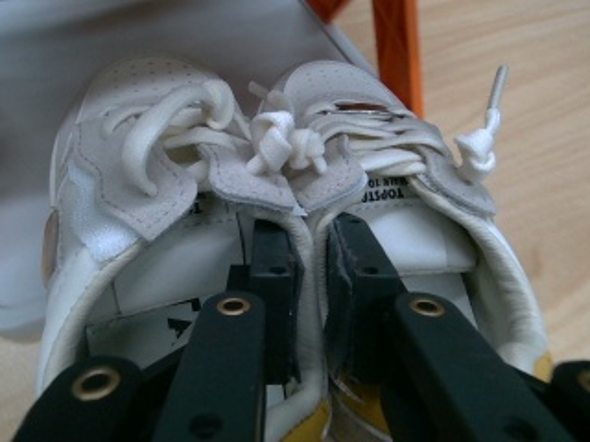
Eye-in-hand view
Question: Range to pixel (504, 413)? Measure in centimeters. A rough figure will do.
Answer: Estimated at 5 cm.

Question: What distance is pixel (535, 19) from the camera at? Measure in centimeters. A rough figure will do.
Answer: Estimated at 32 cm.

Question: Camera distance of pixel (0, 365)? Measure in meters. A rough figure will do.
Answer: Roughly 0.16 m from the viewpoint.

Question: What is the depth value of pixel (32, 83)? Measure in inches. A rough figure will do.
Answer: Approximately 9 in.

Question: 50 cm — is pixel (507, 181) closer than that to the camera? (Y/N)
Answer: Y

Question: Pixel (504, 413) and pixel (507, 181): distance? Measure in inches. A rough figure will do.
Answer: My estimate is 8 in.

